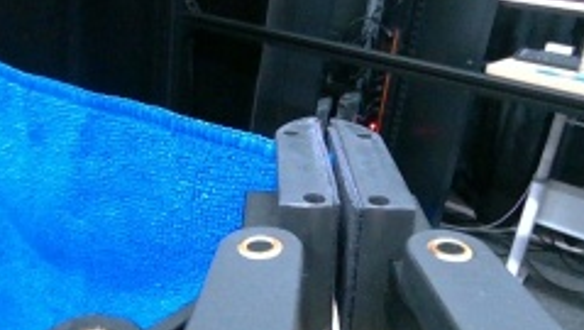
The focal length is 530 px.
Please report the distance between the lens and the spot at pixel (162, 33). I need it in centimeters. 161.9 cm
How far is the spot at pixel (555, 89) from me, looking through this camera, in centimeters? 105.4 cm
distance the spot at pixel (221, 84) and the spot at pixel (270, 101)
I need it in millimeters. 174 mm
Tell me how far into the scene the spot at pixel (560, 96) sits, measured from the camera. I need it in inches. 40.1 in
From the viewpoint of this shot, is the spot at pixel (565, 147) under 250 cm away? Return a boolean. true
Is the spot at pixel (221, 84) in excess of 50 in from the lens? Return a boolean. true
